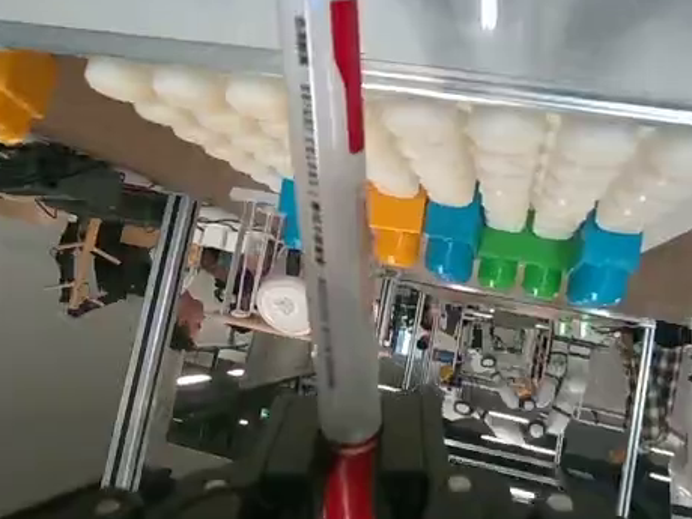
Q1. Between the surface at (283, 315) and the pen at pixel (325, 229), which is nearer the lens?
Options: the surface at (283, 315) | the pen at pixel (325, 229)
A1. the pen at pixel (325, 229)

Q2. distance from camera to the surface at (88, 354)?
Options: 1.953 m | 2.772 m | 1.375 m | 3.937 m
A2. 3.937 m

Q3. What's the camera's distance to the surface at (351, 232)?
Options: 0.105 m | 0.025 m | 0.051 m | 0.012 m
A3. 0.105 m

Q4. Which is the more faraway one, the surface at (510, 367) or the surface at (139, 471)?
Options: the surface at (139, 471) | the surface at (510, 367)
A4. the surface at (510, 367)

Q5. At what distance from the camera does the surface at (551, 328) appear?
Options: 0.998 m | 3.669 m | 7.032 m | 1.914 m
A5. 3.669 m

Q6. Need depth of the surface at (91, 124) from the camera.
Options: 0.235 m | 0.542 m | 0.155 m | 0.357 m
A6. 0.542 m

